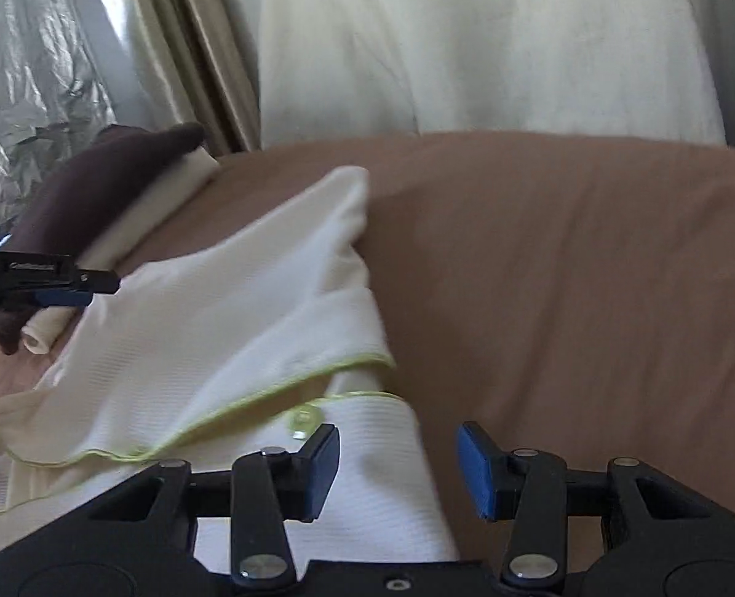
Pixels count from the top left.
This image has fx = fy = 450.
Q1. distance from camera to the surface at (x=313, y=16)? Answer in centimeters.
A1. It's roughly 71 centimeters from the lens.

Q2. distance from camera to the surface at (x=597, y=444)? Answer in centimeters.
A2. It's roughly 18 centimeters from the lens.

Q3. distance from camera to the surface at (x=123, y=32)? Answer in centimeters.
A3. It's roughly 93 centimeters from the lens.

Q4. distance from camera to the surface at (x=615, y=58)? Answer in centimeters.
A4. It's roughly 52 centimeters from the lens.

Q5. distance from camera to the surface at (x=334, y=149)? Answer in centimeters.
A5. It's roughly 53 centimeters from the lens.

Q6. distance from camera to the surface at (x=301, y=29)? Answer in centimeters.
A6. It's roughly 74 centimeters from the lens.

